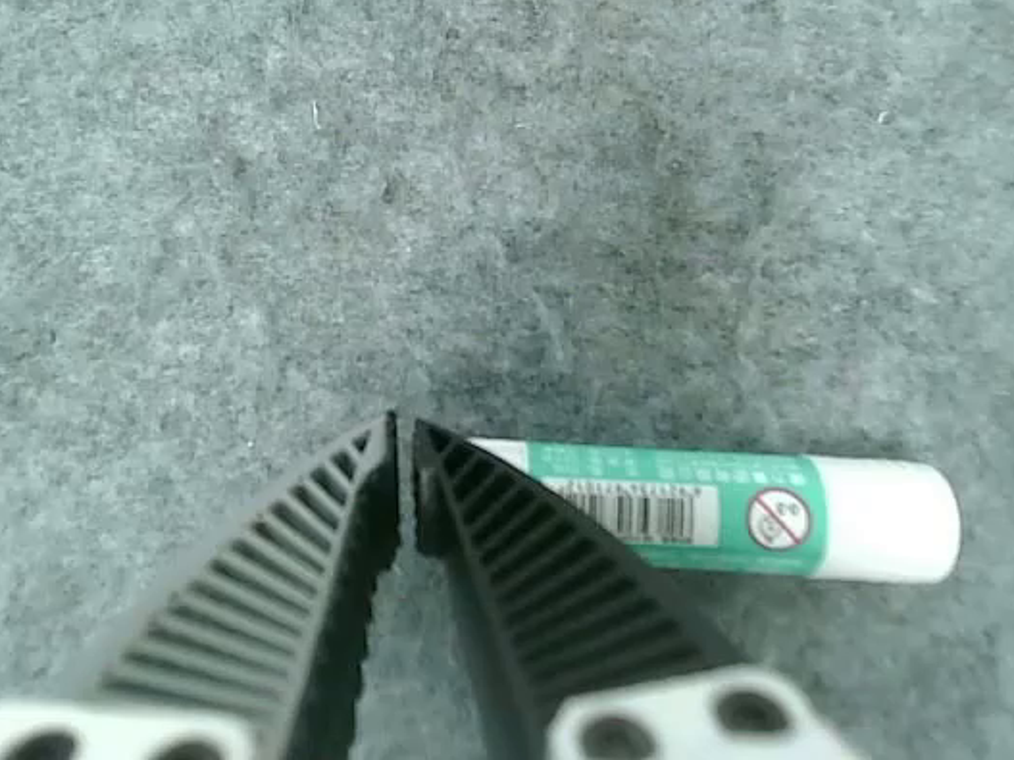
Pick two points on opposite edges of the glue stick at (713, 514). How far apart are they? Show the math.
Actual span ≈ 1.8 cm
Endpoints: (711, 568), (717, 453)
Span in the image = sqrt((717 - 711)^2 + (568 - 453)^2) = 115 px
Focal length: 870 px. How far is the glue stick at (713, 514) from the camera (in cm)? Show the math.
Depth = focal length * actual span / span in the image = 870 * 1.8 / 115 = 13.6 cm
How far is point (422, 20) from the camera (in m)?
0.18
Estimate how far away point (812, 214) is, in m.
0.17
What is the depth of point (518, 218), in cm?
17.0
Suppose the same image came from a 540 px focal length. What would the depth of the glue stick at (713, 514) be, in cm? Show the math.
Depth = focal length * actual span / span in the image = 540 * 1.8 / 115 = 8.5 cm
